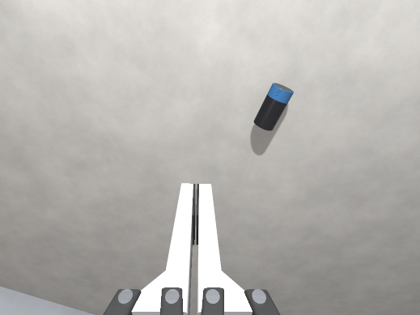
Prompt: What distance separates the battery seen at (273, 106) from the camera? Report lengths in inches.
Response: Approximately 10.2 in.

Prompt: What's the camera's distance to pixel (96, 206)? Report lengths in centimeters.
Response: Depth: 38.9 cm.

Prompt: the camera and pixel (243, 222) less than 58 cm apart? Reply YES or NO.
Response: YES

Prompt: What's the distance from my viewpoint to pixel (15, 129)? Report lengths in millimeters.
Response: The camera is 308 mm from pixel (15, 129).

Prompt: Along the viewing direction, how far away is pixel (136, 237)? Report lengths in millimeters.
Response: 435 mm.

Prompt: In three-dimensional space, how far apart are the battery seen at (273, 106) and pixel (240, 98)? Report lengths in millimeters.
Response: The distance is about 42 mm.

